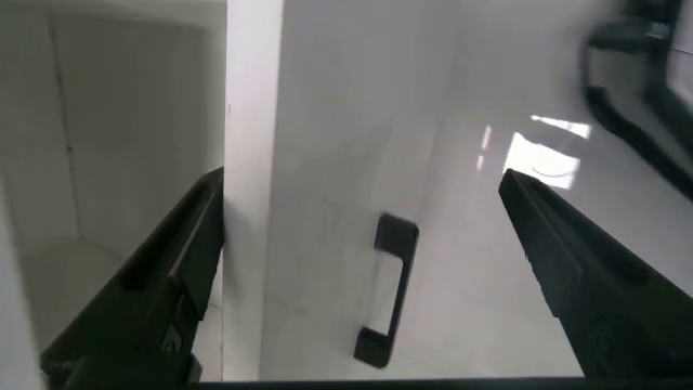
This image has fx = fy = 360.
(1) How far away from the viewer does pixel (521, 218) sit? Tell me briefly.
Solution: Pixel (521, 218) sits 10.7 centimeters from the camera.
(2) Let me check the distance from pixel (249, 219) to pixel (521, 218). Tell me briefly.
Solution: The vector from pixel (249, 219) to pixel (521, 218) has a length of 8.0 centimeters.
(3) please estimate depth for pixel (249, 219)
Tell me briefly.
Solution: Pixel (249, 219) sits 10.3 centimeters from the camera.
